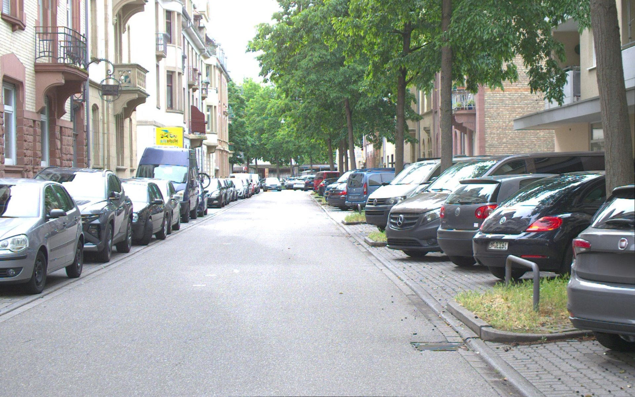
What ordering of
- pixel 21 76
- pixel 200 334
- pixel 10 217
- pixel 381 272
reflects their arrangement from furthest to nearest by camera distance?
pixel 21 76 → pixel 381 272 → pixel 10 217 → pixel 200 334

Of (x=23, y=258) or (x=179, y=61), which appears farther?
(x=179, y=61)

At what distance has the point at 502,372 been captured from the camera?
9.02 metres

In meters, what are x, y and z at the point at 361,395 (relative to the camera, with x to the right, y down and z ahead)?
(0.32, 1.41, 8.00)

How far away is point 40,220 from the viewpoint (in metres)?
14.6

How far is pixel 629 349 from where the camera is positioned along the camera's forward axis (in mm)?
9461

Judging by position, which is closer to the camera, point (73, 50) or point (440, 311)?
point (440, 311)

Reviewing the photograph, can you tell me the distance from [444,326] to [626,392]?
3731 mm

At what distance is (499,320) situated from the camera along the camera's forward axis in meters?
11.0

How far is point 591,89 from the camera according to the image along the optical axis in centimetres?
3693

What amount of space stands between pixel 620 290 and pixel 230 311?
5.41m

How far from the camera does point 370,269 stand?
18560mm

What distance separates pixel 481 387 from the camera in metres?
8.36

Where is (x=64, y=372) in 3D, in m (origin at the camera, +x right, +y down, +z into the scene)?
(-1.93, 1.36, 8.74)

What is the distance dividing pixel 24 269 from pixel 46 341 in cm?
399

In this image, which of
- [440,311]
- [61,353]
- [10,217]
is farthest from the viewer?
[10,217]

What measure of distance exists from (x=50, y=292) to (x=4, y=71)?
11.8m

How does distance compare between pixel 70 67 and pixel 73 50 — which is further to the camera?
pixel 73 50

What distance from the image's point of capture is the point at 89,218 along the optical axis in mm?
19416

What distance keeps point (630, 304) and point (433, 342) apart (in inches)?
102

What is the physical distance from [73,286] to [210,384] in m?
7.63

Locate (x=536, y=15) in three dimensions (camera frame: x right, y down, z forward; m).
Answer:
(5.18, -4.15, 26.48)

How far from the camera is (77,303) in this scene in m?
13.4
